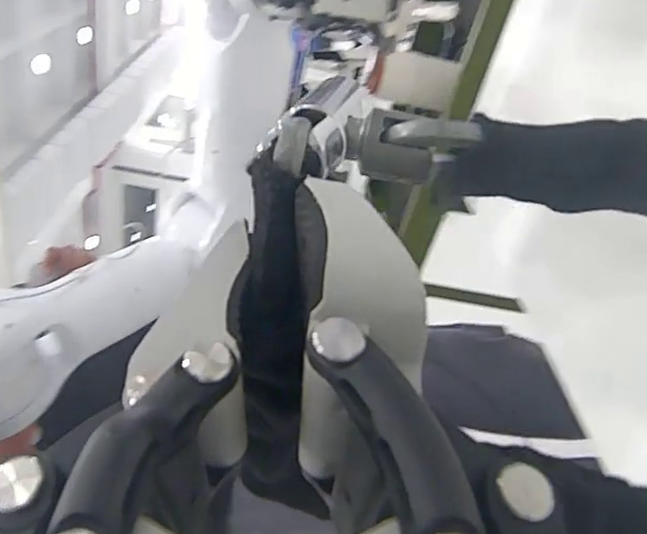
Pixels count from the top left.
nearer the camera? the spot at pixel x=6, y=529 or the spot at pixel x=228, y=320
the spot at pixel x=6, y=529

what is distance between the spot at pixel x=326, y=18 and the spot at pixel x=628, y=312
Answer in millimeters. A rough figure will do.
around 252mm

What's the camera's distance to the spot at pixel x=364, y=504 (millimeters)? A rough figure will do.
around 80mm

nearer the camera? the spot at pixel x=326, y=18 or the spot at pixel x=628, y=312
the spot at pixel x=326, y=18

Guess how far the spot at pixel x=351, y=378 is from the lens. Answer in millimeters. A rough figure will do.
around 84mm

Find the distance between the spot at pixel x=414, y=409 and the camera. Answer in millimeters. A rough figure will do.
around 78mm

